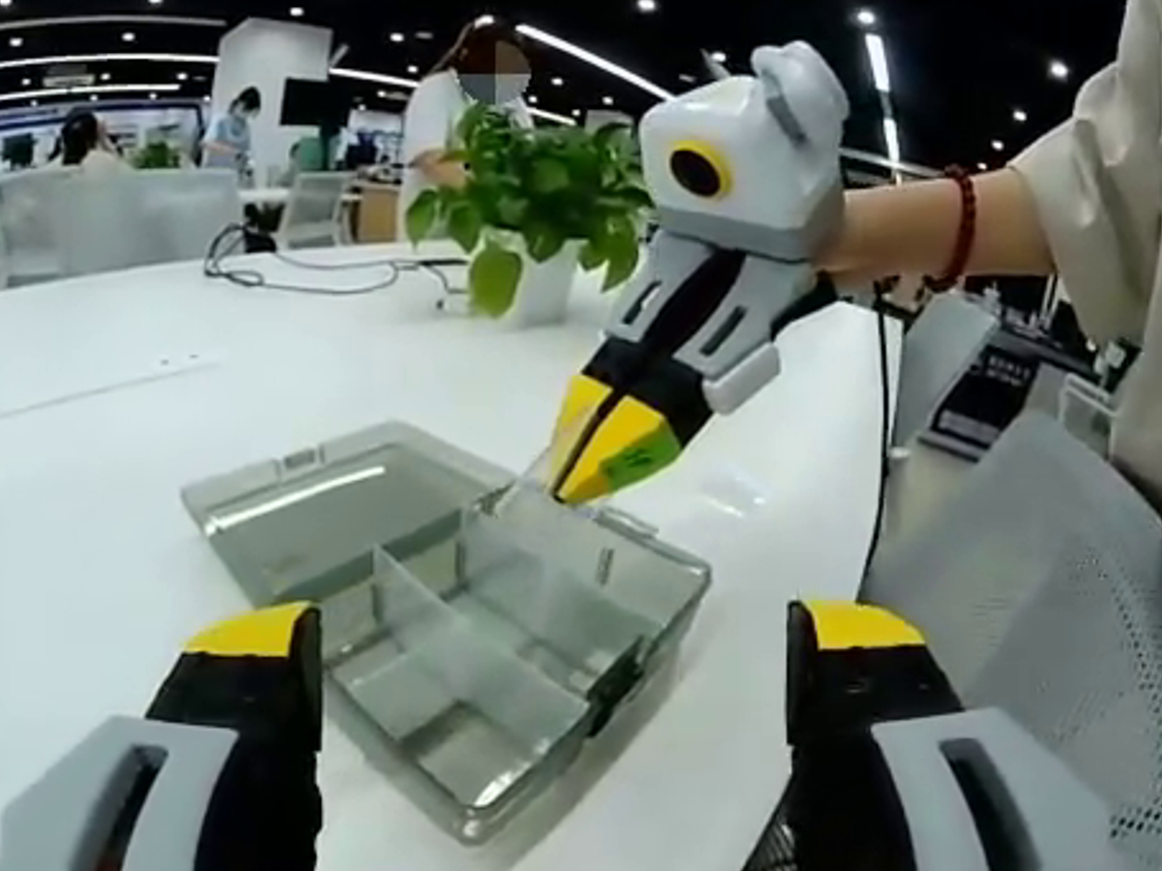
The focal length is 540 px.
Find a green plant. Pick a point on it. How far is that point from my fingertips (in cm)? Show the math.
Where the fingertips would meet: at (563, 625), depth ≈ 11.6 cm
Green plant: at (545, 185), depth ≈ 65.8 cm
Ahead = object depth − fingertip depth = 65.8 − 11.6 = 54.2 cm
Right of the fingertips ≈ -0.8 cm
Down from the fingertips ≈ -29.9 cm
Straight-line distance = √(ahead² + right² + down²) = √(54.2² + (-0.8)² + (-29.9)²) = 61.9 cm
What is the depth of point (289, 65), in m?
4.326
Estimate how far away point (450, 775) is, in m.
0.160
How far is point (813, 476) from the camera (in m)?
0.435
